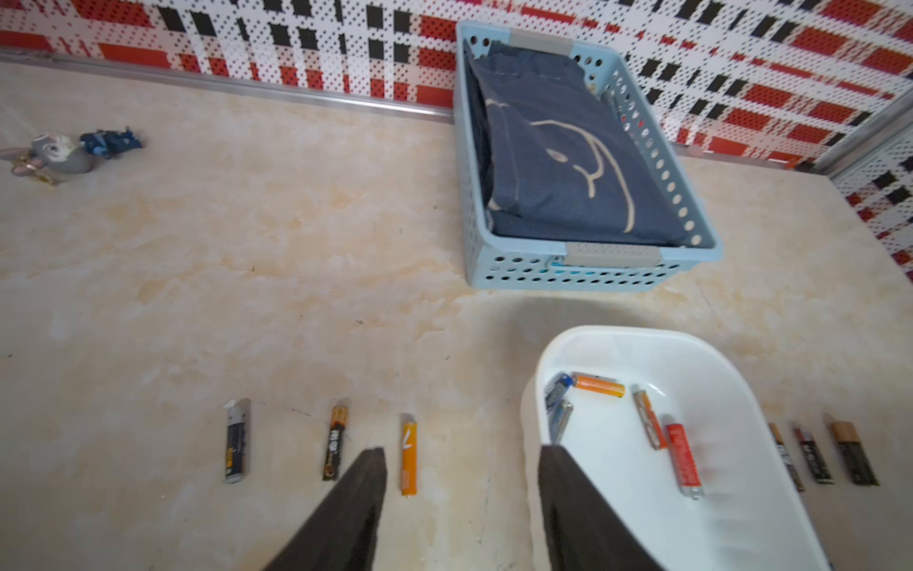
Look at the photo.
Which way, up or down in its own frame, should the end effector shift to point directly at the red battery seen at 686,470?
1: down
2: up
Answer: 1
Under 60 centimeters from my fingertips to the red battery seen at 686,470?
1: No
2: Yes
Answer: 2
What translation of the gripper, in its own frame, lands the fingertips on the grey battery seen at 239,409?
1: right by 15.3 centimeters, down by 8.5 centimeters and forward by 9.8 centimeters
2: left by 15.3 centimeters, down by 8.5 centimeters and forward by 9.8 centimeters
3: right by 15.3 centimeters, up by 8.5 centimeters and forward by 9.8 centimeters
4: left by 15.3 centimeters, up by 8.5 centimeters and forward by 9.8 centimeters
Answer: 2
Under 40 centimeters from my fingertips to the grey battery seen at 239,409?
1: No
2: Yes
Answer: 2
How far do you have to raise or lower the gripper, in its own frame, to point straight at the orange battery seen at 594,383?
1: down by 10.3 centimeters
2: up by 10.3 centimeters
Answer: 1
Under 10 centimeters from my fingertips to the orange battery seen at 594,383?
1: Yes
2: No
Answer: 2
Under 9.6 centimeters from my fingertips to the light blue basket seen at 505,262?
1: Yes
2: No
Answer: 2
